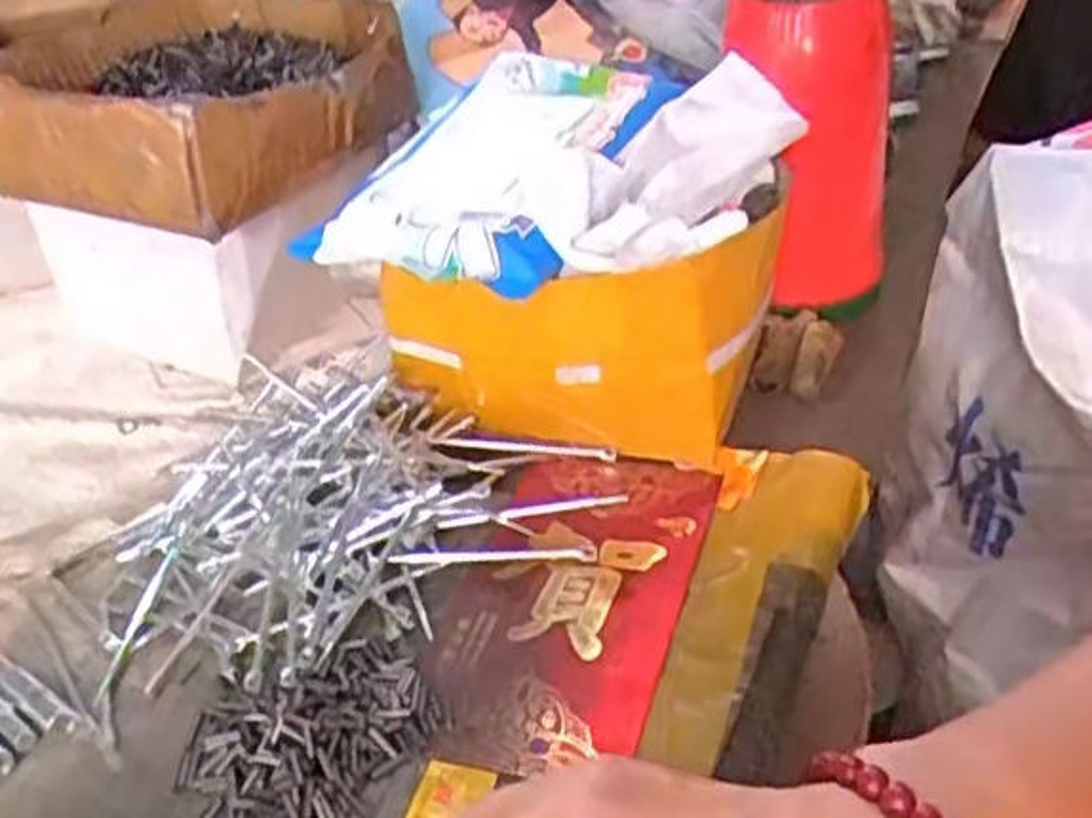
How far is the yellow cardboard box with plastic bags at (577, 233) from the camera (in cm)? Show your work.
Edges: (291, 246), (779, 246)
Real span ≈ 21.8 cm
Span in the image = 779 - 291 = 488 px
Focal length ≈ 1120 px
Depth = focal length × real span / span in the image = 1120 × 21.8 / 488 = 50.0 cm
